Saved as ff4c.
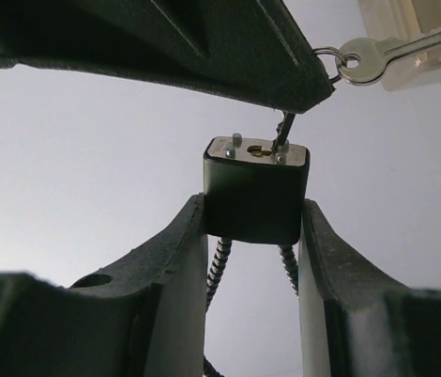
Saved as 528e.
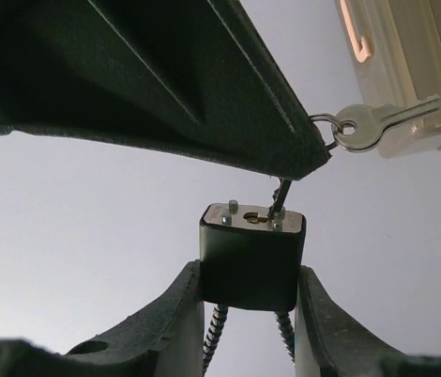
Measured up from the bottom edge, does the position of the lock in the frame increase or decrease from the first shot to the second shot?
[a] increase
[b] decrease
[b] decrease
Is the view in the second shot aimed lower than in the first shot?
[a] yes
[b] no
[b] no
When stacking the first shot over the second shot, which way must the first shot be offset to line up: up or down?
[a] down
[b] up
[a] down
